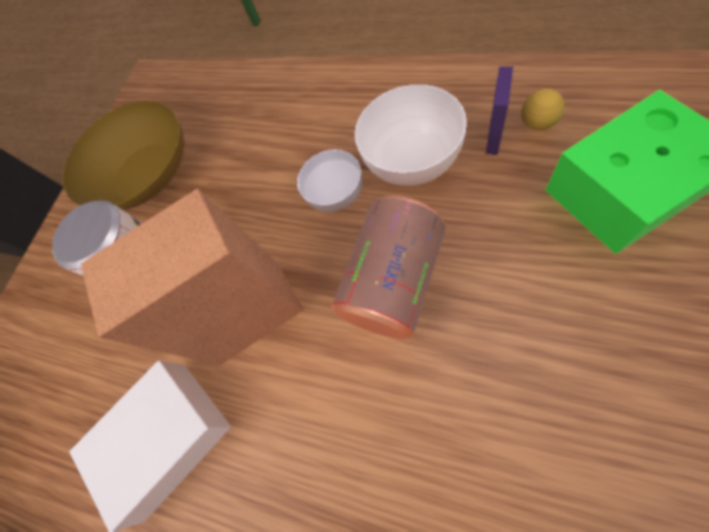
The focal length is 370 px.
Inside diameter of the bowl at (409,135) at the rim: 107 millimeters
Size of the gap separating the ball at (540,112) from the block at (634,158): 48 millimeters
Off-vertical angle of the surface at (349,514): 90°
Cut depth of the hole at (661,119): 6 millimeters
